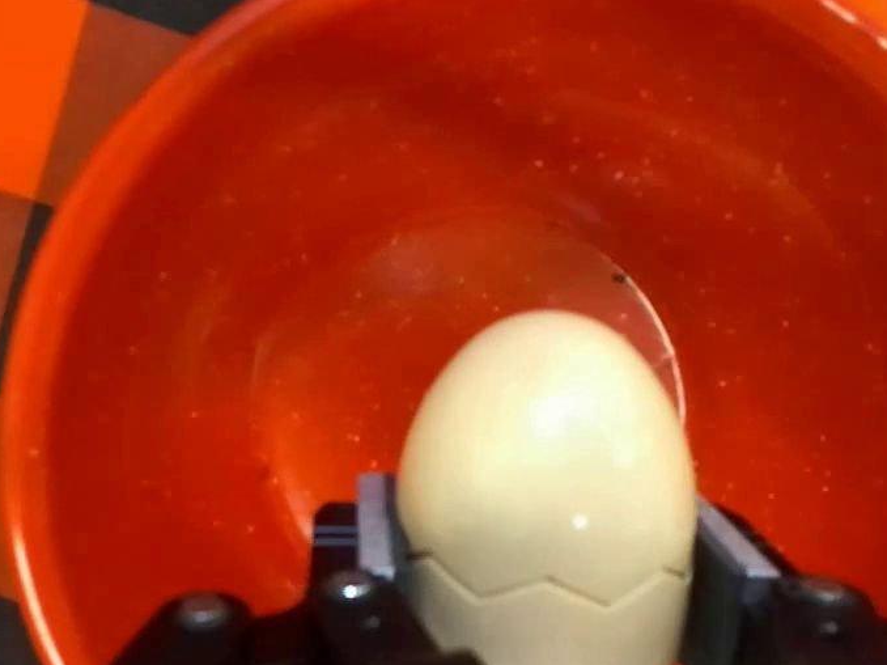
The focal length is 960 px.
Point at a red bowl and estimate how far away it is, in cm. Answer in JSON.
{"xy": [874, 323], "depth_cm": 16.3}
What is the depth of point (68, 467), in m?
0.149
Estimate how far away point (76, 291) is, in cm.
14.2
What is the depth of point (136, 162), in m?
0.139
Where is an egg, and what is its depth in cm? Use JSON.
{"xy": [550, 453], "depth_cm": 13.0}
